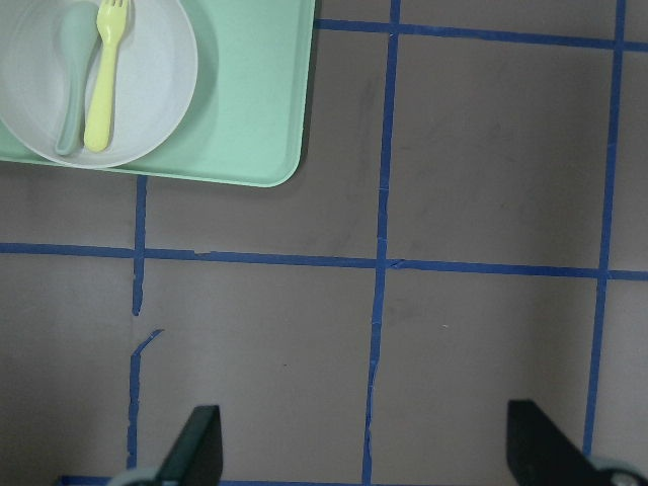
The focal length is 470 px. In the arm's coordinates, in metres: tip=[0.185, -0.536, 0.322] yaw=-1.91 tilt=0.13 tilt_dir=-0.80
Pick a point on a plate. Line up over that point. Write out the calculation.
Plate: pixel (156, 78)
Spot straight below the gripper: (323, 305)
Error right in the image ≈ -0.159 m
Error up in the image ≈ 0.229 m
Image right, in the arm's axes = (cos(yaw), sin(yaw)) = (cos(-1.91), sin(-1.91)) = (-0.333, -0.943)
Image up, in the arm's axes = (-sin(yaw), cos(yaw)) = (0.943, -0.333)
Move = error right × image right + error up × image up = -0.159 × (-0.333, -0.943) + 0.229 × (0.943, -0.333) = (0.269, 0.074) m
Target = tip + move = (0.185, -0.536) + (0.269, 0.074) = (0.454, -0.462) m
Length of the move = √(0.269² + 0.074²) = 0.279 m
Lined up before the move (within 0.02 m)? 0.279 ≥ 0.02, so no
